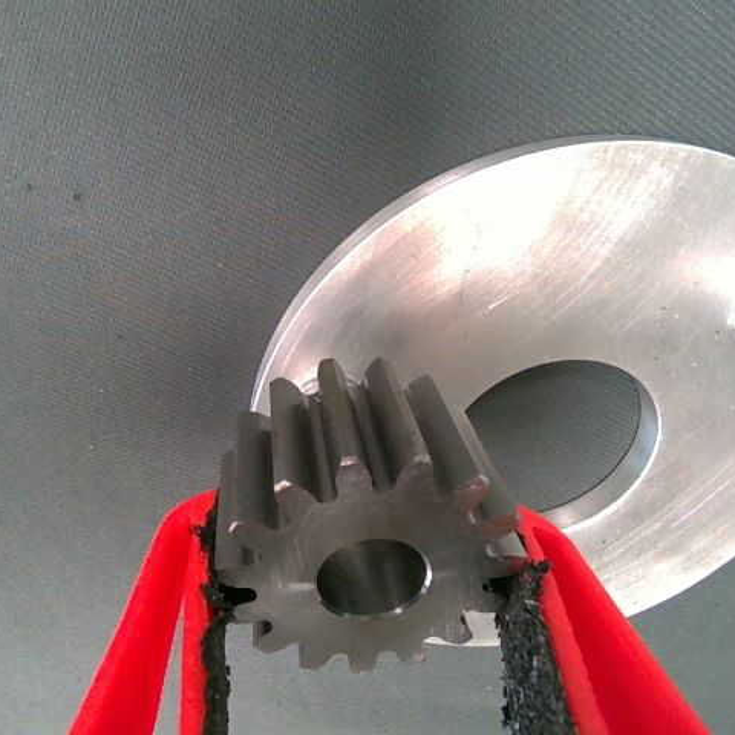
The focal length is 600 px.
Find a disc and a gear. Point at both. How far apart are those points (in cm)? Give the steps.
Disc: pixel (620, 253), depth ≈ 11.2 cm
Gear: pixel (369, 516), depth ≈ 7.4 cm
Difference in the image plane ≈ 6.6 cm
Depth difference = 11.2 − 7.4 = 3.8 cm
Total distance = √(difference in the image plane² + depth difference²) = √(6.6² + 3.8²) = 7.6 cm
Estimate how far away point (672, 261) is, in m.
0.113
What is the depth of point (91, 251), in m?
0.114
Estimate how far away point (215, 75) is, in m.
0.100
